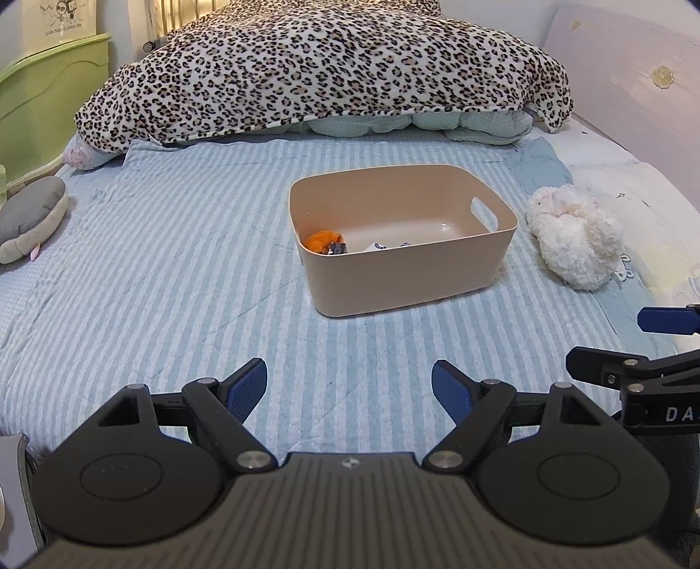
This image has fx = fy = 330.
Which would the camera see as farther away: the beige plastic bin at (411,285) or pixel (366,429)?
the beige plastic bin at (411,285)
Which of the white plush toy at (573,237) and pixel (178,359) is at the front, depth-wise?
pixel (178,359)
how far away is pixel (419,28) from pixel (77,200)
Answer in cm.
102.3 centimetres
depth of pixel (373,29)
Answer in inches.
25.9 inches
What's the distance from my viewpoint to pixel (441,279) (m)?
0.399 metres
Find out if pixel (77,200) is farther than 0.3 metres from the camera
yes
